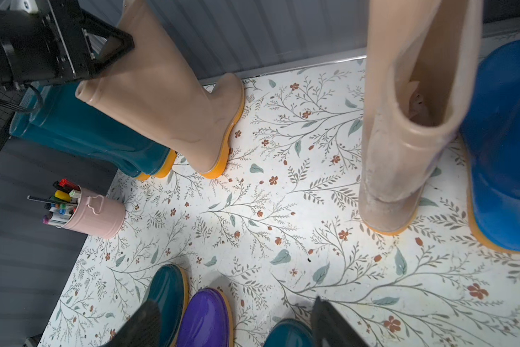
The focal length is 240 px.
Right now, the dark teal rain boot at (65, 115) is 44.6 cm from the gripper tips.
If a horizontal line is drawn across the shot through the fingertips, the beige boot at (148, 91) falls above it.
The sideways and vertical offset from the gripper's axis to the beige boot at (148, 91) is 12.6 cm left and 3.9 cm up.
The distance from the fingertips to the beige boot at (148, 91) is 30.8 cm.
